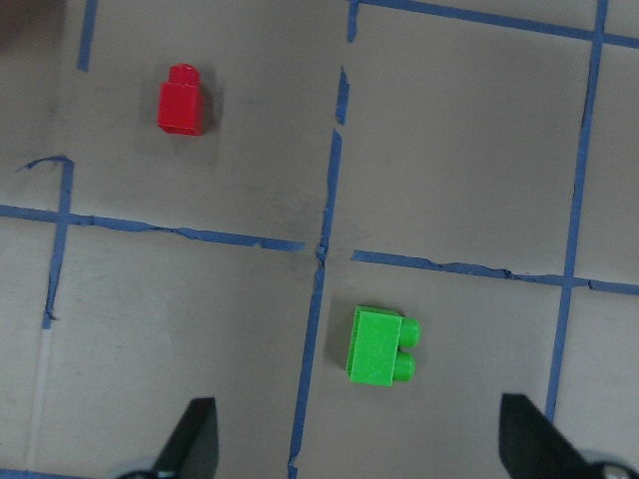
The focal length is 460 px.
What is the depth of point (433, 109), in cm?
43.6
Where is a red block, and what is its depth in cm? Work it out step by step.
Location: (181, 109)
Edges: (179, 132), (182, 64)
Size in the image = √((182 − 179)² + (132 − 64)²) = 68 px
Physical size ≈ 6.1 cm
Depth = focal length × physical size / size in the image = 460 × 6.1 / 68 = 41.3 cm
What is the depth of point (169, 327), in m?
0.428
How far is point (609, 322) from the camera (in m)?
0.450
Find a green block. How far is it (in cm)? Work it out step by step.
Location: (375, 361)
Edges: (377, 384), (389, 310)
Size in the image = √((389 − 377)² + (384 − 310)²) = 75 px
Physical size ≈ 6.5 cm
Depth = focal length × physical size / size in the image = 460 × 6.5 / 75 = 39.9 cm
